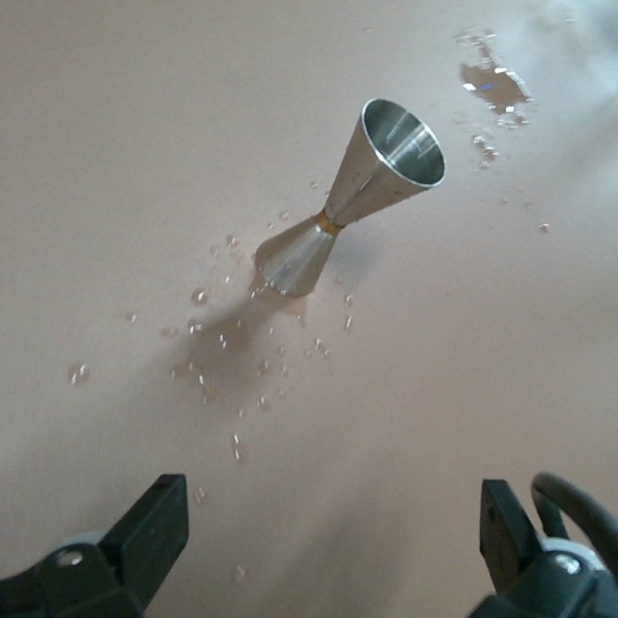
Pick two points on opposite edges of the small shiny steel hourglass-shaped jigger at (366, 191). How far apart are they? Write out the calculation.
Real size ~ 12.1 cm
Edges: (290, 295), (419, 120)
Size in the image = sqrt((419 - 290)**2 + (295 - 120)**2) = 217 px
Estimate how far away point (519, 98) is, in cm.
64.6
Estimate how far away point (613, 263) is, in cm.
59.5
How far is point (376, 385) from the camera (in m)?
0.306
